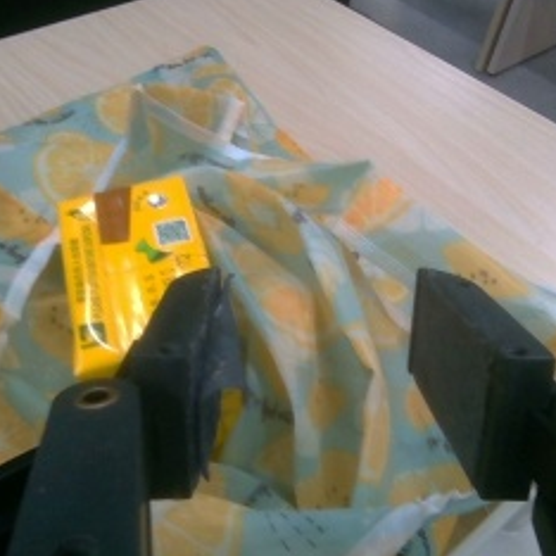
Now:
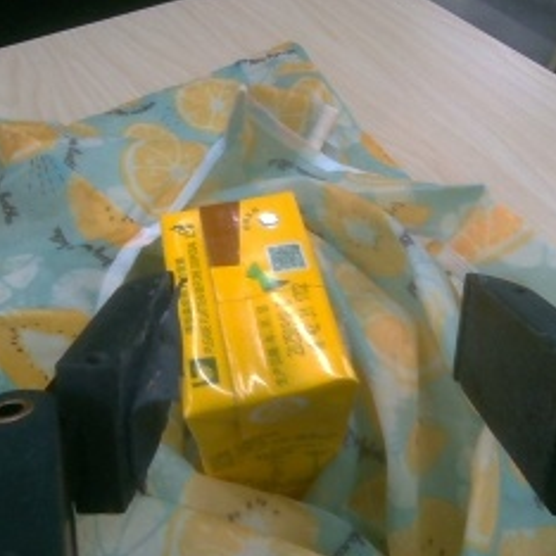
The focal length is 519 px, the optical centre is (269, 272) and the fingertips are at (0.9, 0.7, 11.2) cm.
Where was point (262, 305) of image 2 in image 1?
[148, 274]
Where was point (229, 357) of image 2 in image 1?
[116, 321]
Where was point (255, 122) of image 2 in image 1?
[157, 119]
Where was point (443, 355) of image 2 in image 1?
[337, 320]
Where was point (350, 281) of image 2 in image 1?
[249, 259]
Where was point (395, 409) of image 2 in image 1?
[295, 369]
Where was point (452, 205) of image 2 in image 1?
[346, 182]
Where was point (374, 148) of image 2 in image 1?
[288, 143]
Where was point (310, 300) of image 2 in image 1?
[192, 267]
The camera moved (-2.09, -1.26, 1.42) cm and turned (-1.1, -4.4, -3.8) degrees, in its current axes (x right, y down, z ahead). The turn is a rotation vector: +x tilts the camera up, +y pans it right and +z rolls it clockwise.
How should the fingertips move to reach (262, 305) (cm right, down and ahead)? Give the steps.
Same point in image 1: (148, 274)
Lens distortion: small
Without the rotation = (148, 274) rotated by (1.1, 4.4, 3.8) degrees = (190, 257)
Shift in x = 190 − 262 = -72 px
Pixels from centre = 190 − 269 = -79 px
Depth = (focal length × move right − pixels from centre × move ahead) / shift = (519 × (-2.09) − (-79) × 1.42) / (-72) = (-1084.71 − (-112.18)) / (-72) = -972.53 / (-72) = 13.5 cm
Right of the camera = (x − centre x) × depth / focal length = (262 − 269) × 13.5 / 519 = -0.2 cm
Down from the camera = (y − centre y) × depth / focal length = (305 − 272) × 13.5 / 519 = 0.9 cm
Offset = (right, down, depth) − fingertips = (-0.2, 0.9, 13.5) − (0.9, 0.7, 11.2) = (-1.1, 0.2, 2.3) cm
Between the fingers? no
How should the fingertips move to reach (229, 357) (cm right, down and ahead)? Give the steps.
Same point in image 1: (116, 321)
Lens distortion: small
Without the rotation = (116, 321) rotated by (1.1, 4.4, 3.8) degrees = (156, 301)
Shift in x = 156 − 229 = -73 px
Pixels from centre = 156 − 269 = -113 px
Depth = (focal length × move right − pixels from centre × move ahead) / shift = (519 × (-2.09) − (-113) × 1.42) / (-73) = (-1084.71 − (-160.46)) / (-73) = -924.25 / (-73) = 12.7 cm
Right of the camera = (x − centre x) × depth / focal length = (229 − 269) × 12.7 / 519 = -1.0 cm
Down from the camera = (y − centre y) × depth / focal length = (357 − 272) × 12.7 / 519 = 2.1 cm
Offset = (right, down, depth) − fingertips = (-1.0, 2.1, 12.7) − (0.9, 0.7, 11.2) = (-1.9, 1.4, 1.5) cm
Between the fingers? maybe
